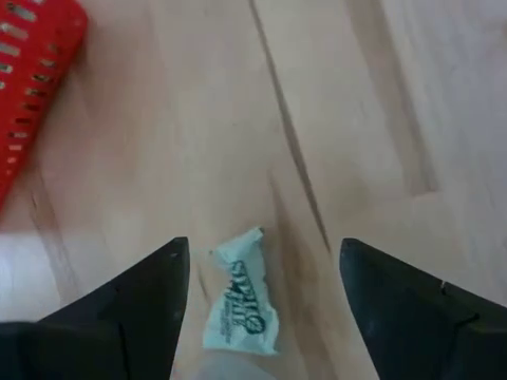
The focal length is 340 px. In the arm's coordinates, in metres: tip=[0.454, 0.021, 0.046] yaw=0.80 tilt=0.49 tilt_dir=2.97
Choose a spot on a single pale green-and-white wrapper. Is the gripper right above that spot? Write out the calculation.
Single pale green-and-white wrapper: pixel (241, 298)
Going straight down, the gripper lands at: (282, 243)
Offset right in the picture: about -0.014 m
Offset up in the picture: about -0.021 m
Picture right, in the arm's axes = (cos(yaw), sin(yaw)) = (cos(0.80), sin(0.80)) = (0.697, 0.717)
Picture up, in the arm's axes = (-sin(yaw), cos(yaw)) = (-0.717, 0.697)
Move = offset right * picture right + offset up * picture up = -0.014 * (0.697, 0.717) + (-0.021) * (-0.717, 0.697) = (0.005, -0.025) m
New position = tip + move = (0.454, 0.021) + (0.005, -0.025) = (0.459, -0.004) m
Length of the move = sqrt(0.005^2 + (-0.025)^2) = 0.025 m
Lined up (within 0.02 m)? 0.025 >= 0.02, so no
